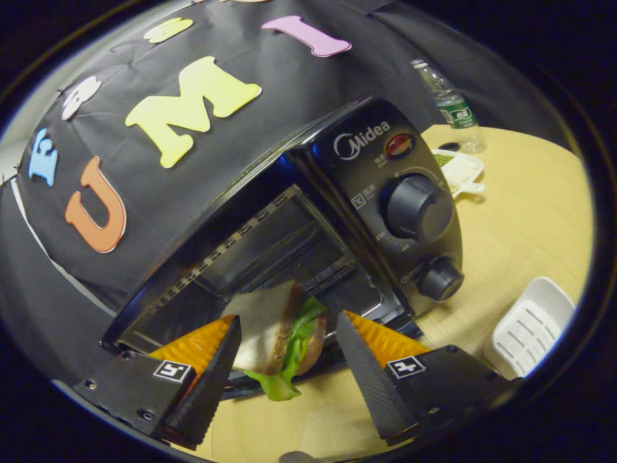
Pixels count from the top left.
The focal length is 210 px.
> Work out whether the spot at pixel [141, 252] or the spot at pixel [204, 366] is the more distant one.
the spot at pixel [141, 252]
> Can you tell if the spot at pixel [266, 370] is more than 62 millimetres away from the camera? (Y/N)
Y
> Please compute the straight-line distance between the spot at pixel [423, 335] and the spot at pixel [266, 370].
135 millimetres
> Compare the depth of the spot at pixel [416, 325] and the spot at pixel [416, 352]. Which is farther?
the spot at pixel [416, 325]
